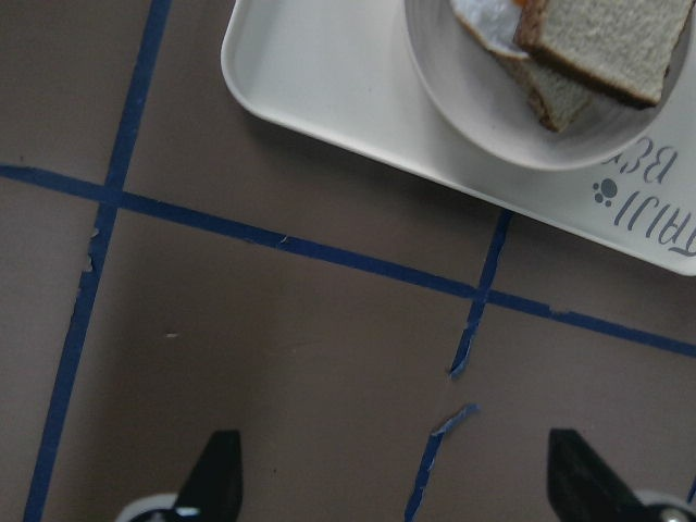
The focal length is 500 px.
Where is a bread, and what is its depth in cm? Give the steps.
Location: (612, 46)
Endpoints: (529, 53), (671, 53)
Size in the image = 671 - 529 = 142 px
Actual size ~ 7.6 cm
Depth = focal length * actual size / size in the image = 500 * 7.6 / 142 = 26.8 cm
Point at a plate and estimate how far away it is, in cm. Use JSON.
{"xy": [470, 87], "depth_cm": 33.1}
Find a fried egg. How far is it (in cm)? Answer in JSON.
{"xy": [492, 21], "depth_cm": 31.5}
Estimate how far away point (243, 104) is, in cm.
30.5
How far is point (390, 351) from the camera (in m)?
0.361
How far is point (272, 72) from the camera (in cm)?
31.1
